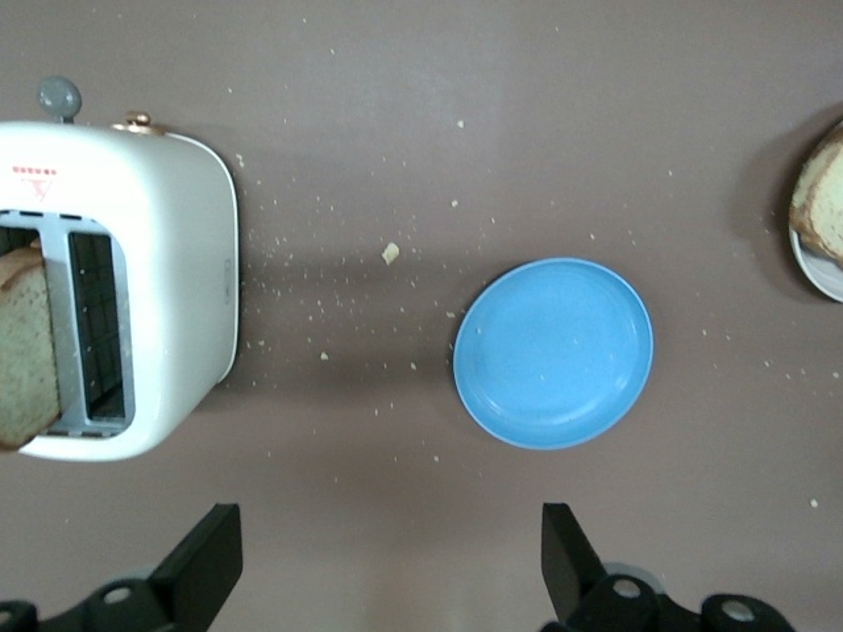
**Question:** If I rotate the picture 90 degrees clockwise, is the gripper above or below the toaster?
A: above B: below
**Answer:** B: below

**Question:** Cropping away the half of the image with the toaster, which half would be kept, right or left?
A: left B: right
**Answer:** B: right

